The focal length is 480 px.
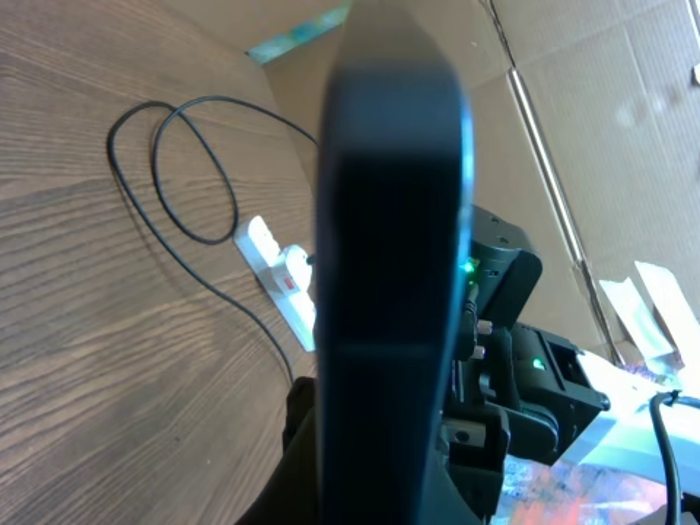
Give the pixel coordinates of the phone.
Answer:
(395,219)

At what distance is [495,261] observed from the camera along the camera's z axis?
257 millimetres

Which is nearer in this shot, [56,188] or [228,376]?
[56,188]

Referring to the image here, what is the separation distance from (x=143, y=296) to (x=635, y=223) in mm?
847

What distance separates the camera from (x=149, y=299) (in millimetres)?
410

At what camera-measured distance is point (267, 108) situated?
905 mm

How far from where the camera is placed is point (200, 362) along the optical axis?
44.7cm

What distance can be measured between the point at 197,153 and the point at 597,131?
0.699 metres

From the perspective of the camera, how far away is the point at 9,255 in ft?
0.987

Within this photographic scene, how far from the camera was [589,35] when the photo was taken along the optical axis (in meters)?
0.835

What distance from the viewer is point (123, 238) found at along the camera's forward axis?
16.05 inches

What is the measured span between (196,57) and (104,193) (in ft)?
1.213

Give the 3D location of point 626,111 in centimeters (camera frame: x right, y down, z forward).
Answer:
(49.1, -26.8, 84.2)

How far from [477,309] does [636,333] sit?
2.609ft

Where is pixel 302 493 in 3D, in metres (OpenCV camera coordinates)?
(-0.007, 0.034, 0.069)

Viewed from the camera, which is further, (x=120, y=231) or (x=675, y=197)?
(x=675, y=197)

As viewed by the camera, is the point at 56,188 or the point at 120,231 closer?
the point at 56,188

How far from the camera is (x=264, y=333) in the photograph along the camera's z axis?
0.585m

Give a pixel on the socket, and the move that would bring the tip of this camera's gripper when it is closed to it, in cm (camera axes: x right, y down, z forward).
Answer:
(282, 270), offset (-8.4, -2.4, 50.6)
